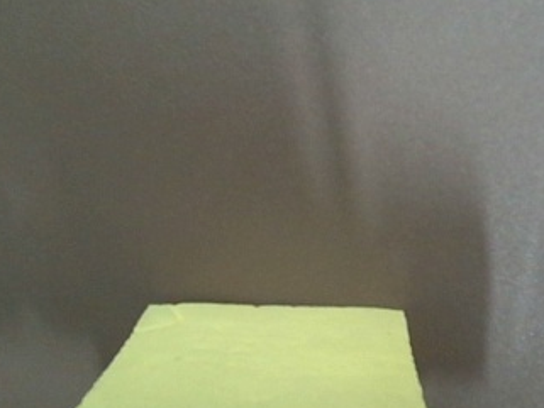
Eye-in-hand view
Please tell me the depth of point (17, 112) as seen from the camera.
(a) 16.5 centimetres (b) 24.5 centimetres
a
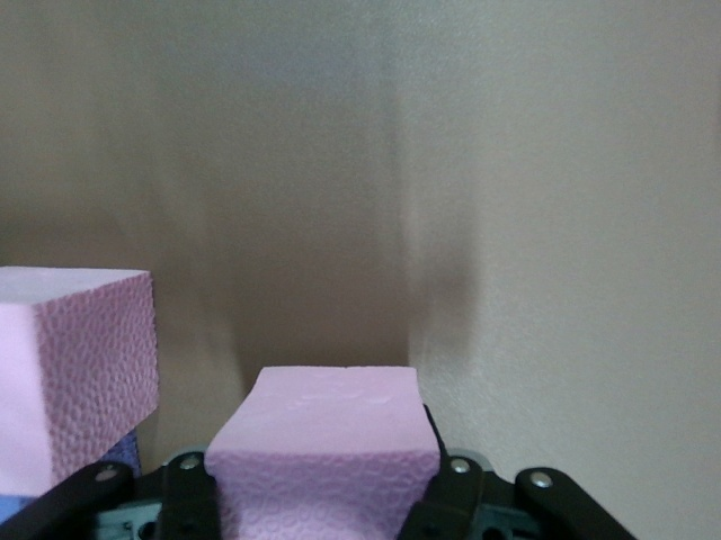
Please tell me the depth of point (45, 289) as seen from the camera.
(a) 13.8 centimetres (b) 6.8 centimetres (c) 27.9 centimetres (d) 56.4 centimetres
a
